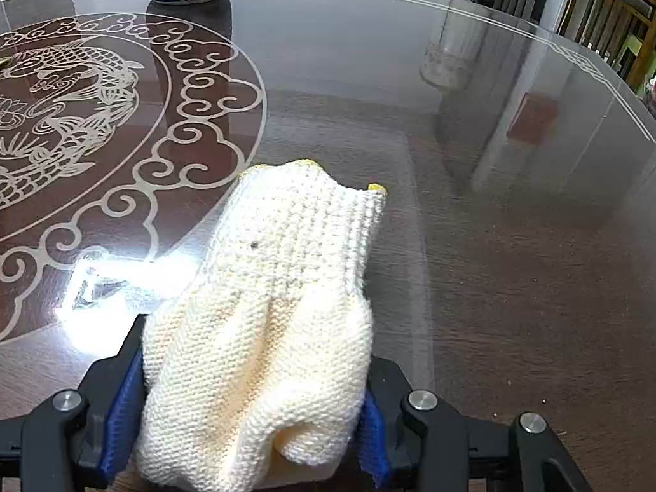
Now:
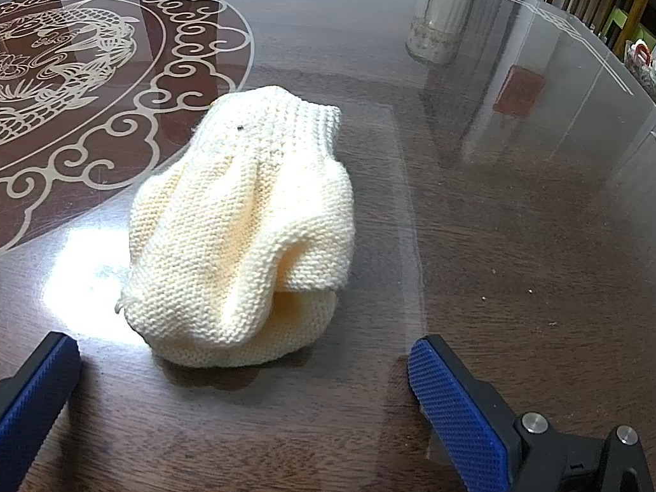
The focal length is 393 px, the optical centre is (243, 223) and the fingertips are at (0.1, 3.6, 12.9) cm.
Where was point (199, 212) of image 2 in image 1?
[198, 370]
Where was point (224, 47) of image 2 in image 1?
[234, 107]
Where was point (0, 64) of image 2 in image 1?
out of view
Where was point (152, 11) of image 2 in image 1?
[159, 56]
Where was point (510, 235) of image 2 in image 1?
[529, 338]
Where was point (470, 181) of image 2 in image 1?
[493, 274]
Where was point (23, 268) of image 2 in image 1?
[14, 367]
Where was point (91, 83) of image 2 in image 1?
[89, 145]
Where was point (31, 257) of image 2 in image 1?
[22, 356]
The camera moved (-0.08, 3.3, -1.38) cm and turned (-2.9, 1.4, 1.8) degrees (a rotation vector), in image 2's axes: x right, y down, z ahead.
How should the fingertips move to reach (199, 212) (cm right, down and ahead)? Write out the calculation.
Same point in image 1: (198, 370)
Lens distortion: small
Without the rotation = (198, 370) rotated by (2.9, -1.4, -1.8) degrees = (193, 350)
Parallax in y = 350 - 212 = 138 px
Pixels from centre = 350 - 223 = 127 px
Depth = (focal length * move down - pixels from centre * move ahead) / parallax = (393 * 3.3 - 127 * (-1.38)) / 138 = (1296.9 - (-175.26)) / 138 = 1472.16 / 138 = 10.7 cm
Right of the camera = (x - centre x) * depth / focal length = (199 - 243) * 10.7 / 393 = -1.2 cm
Down from the camera = (y - centre y) * depth / focal length = (212 - 223) * 10.7 / 393 = -0.3 cm
From the fingertips = (right, down, depth) - fingertips = (-1.2, -0.3, 10.7) - (0.1, 3.6, 12.9) = (-1.3, -3.9, -2.2) cm
If I closed now, would that point be between the fingertips? no
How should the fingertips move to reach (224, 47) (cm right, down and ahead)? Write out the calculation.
Same point in image 1: (234, 107)
Lens distortion: too large to triangulate
Estimated depth ≈ 23.4 cm
Right of the camera ≈ -1.2 cm
Down from the camera ≈ -11.3 cm
From the fingertips = (right, down, depth) - fingertips = (-1.2, -11.3, 23.4) - (0.1, 3.6, 12.9) = (-1.3, -14.9, 10.5) cm
If I closed now, would that point be between the fingertips? no
